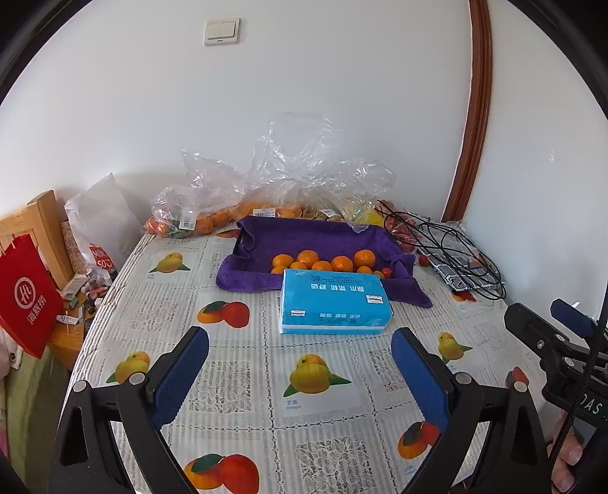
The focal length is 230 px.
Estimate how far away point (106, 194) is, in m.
0.422
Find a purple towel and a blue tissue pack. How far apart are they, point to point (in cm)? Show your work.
Purple towel: pixel (266, 237), depth ≈ 52.3 cm
Blue tissue pack: pixel (319, 302), depth ≈ 30.6 cm
Offset across the image ≈ 14.9 cm
Depth offset = 52.3 - 30.6 = 21.7 cm
Total distance = √(offset across the image² + depth offset²) = √(14.9² + 21.7²) = 26.3 cm
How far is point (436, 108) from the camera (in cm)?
51.6
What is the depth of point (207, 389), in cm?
24.1
